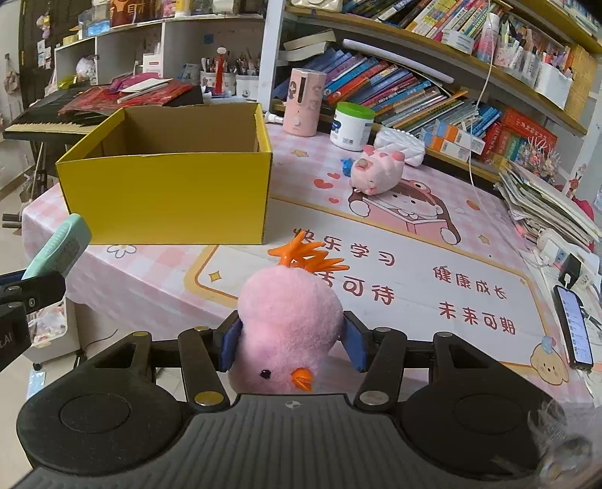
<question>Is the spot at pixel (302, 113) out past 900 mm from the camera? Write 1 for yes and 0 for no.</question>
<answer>0</answer>
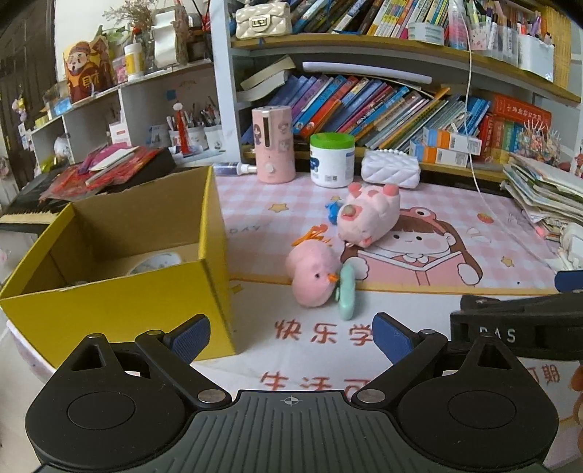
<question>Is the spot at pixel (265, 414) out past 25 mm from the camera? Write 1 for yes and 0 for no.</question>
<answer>1</answer>
